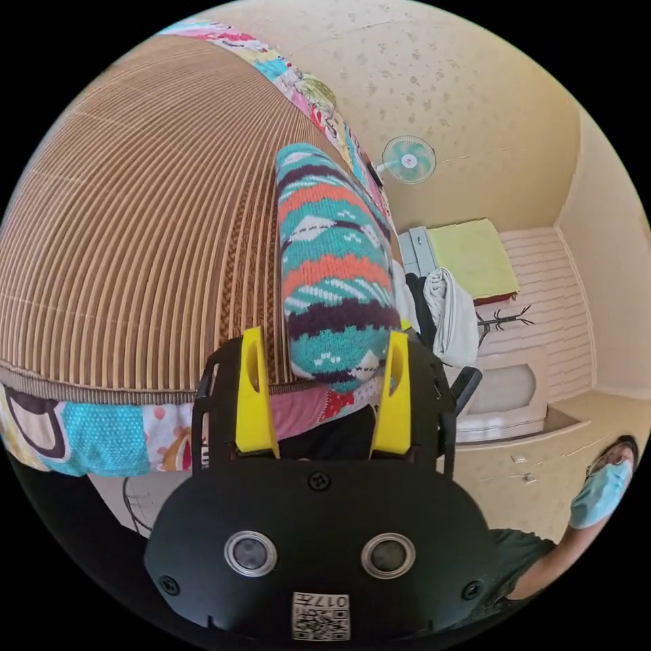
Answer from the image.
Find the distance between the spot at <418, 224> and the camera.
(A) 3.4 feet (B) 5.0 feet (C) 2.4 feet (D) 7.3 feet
D
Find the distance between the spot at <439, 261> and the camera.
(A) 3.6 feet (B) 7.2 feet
B
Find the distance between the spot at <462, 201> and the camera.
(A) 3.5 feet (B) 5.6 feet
B
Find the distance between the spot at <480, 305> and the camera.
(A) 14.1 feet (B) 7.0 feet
B
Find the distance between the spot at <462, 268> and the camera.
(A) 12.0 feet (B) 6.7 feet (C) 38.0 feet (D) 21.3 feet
B
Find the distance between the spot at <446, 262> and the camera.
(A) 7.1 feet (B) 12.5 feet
A
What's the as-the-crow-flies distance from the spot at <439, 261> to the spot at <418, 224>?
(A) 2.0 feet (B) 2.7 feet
A
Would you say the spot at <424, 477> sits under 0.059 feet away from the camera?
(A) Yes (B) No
B
